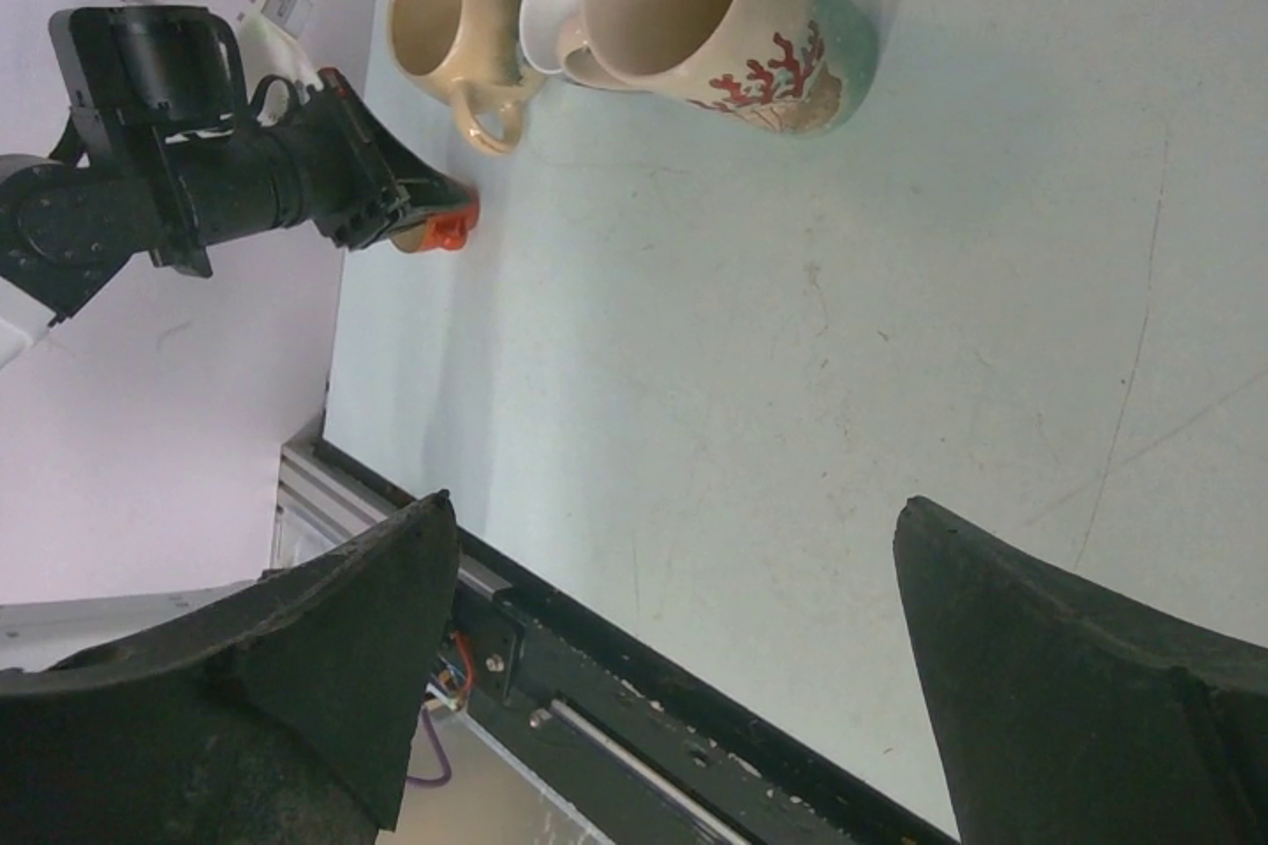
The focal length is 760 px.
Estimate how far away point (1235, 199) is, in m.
0.310
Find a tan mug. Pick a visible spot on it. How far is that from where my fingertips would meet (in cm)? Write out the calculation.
Where the fingertips would meet: pixel (674, 509), depth: about 14.9 cm
Tan mug: pixel (766, 62), depth: about 32.9 cm
Ahead = object depth - fingertip depth = 32.9 - 14.9 = 18.0 cm
Right of the fingertips: about 3.8 cm
Down from the fingertips: about -17.4 cm
Distance = sqrt(ahead^2 + right^2 + down^2) = sqrt(18.0^2 + 3.8^2 + (-17.4)^2) = 25.3 cm
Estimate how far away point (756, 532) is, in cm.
46.0
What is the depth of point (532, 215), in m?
0.565
